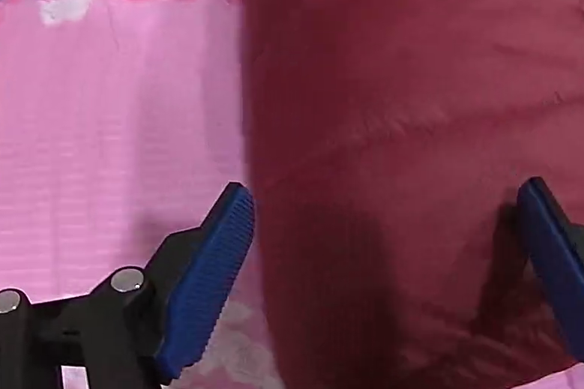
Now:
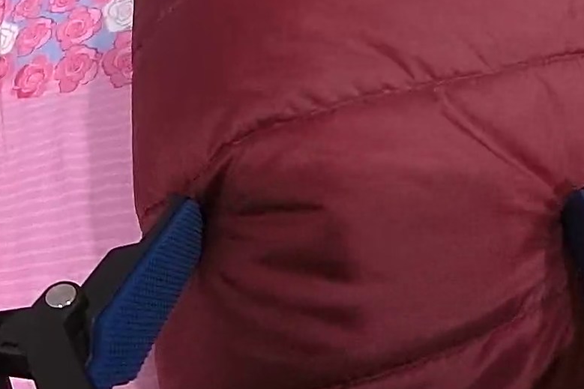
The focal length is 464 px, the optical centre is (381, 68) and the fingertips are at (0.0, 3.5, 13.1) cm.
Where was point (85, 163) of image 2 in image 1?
[205, 60]
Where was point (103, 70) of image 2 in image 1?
out of view
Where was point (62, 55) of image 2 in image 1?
out of view
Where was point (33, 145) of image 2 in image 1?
[147, 39]
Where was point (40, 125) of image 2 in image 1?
[154, 24]
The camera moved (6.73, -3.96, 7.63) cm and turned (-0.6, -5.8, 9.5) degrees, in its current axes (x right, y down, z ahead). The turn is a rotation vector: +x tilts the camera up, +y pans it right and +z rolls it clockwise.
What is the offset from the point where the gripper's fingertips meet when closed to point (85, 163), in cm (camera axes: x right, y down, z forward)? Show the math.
Same point in image 1: (205, 60)
Lens distortion: too large to triangulate
Estimated depth ≈ 18.8 cm
Right of the camera ≈ -14.3 cm
Down from the camera ≈ 4.6 cm
Offset = (right, down, depth) - fingertips = (-14.3, 4.6, 18.8) - (0.0, 3.5, 13.1) = (-14.3, 1.1, 5.7) cm
Between the fingers? no
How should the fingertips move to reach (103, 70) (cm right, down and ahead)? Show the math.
Same point in image 1: out of view, so can't triangulate
Estimated depth ≈ 22.2 cm
Right of the camera ≈ -15.3 cm
Down from the camera ≈ 0.1 cm
Offset = (right, down, depth) - fingertips = (-15.3, 0.1, 22.2) - (0.0, 3.5, 13.1) = (-15.3, -3.4, 9.1) cm
Between the fingers? no
